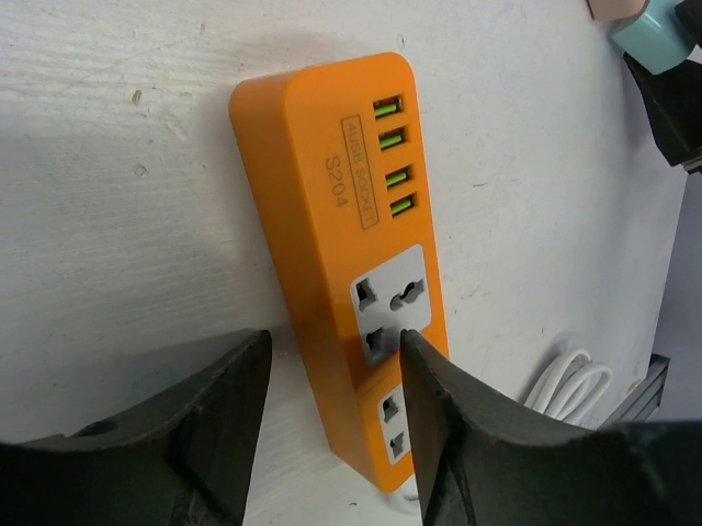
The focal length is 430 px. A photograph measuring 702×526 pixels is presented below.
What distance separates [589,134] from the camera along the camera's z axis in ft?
0.930

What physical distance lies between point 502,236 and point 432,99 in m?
0.095

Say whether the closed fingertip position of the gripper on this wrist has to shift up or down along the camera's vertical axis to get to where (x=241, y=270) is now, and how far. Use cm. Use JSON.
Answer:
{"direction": "up", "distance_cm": 2.3}

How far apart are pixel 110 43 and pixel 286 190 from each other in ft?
0.181

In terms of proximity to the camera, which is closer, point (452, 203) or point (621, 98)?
point (452, 203)

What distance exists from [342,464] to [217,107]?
0.156 meters

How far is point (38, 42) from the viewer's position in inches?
3.75

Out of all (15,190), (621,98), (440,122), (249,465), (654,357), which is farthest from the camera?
(654,357)

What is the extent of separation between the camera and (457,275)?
22.0 cm

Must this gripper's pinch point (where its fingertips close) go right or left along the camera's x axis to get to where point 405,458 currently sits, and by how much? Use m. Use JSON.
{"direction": "right", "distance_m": 0.027}

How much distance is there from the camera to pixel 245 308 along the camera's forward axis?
5.65 inches

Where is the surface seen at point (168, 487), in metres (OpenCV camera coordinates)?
(-0.029, 0.034, 0.065)

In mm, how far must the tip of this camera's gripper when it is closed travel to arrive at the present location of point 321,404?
39

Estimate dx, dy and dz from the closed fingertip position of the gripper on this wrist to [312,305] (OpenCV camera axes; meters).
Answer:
(-0.007, -0.012, -0.011)

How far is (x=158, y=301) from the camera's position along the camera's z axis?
124mm

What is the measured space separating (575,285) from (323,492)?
0.241 metres

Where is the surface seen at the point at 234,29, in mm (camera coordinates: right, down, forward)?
(-36, -68, 122)

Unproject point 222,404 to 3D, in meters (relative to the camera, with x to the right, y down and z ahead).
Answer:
(-0.030, 0.031, 0.094)

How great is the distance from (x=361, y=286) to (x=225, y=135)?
0.204 ft

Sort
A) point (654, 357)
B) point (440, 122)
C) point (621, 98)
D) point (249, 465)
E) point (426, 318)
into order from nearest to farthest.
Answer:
point (249, 465) < point (426, 318) < point (440, 122) < point (621, 98) < point (654, 357)

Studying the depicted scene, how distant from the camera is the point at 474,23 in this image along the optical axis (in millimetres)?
187

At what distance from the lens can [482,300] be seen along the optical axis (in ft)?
0.786

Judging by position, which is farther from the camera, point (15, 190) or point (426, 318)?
point (426, 318)

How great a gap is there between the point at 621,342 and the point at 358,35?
0.422 meters

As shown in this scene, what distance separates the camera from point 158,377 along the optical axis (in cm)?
12.9

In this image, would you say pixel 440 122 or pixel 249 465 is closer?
pixel 249 465

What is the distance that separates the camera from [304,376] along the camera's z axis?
167mm
